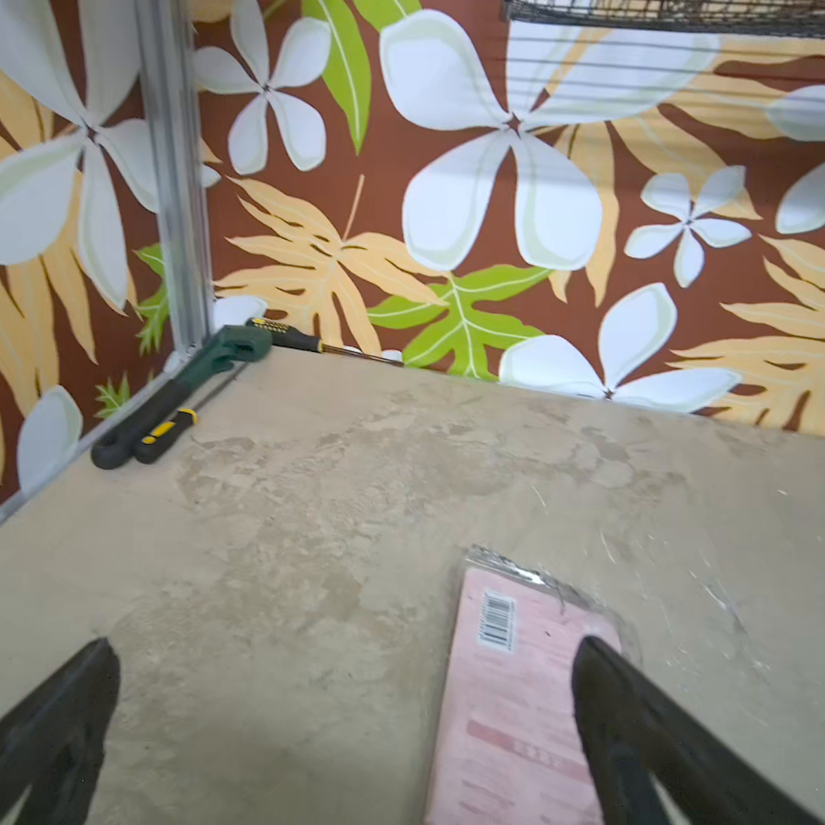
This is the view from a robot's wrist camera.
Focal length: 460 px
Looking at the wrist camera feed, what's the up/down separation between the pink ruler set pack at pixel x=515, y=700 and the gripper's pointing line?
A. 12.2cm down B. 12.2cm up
A
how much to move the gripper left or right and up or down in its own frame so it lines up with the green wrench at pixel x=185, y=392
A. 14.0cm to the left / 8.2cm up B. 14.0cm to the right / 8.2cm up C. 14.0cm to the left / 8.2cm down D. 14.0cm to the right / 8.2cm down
C
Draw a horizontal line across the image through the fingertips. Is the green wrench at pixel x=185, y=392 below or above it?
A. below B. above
B
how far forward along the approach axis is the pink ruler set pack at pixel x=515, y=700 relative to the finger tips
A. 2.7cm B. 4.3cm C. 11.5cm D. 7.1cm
D
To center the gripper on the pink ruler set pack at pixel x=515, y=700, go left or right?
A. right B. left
A
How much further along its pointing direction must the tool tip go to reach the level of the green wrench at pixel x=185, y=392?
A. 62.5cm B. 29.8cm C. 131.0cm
B
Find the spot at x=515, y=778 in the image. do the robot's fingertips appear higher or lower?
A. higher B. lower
A
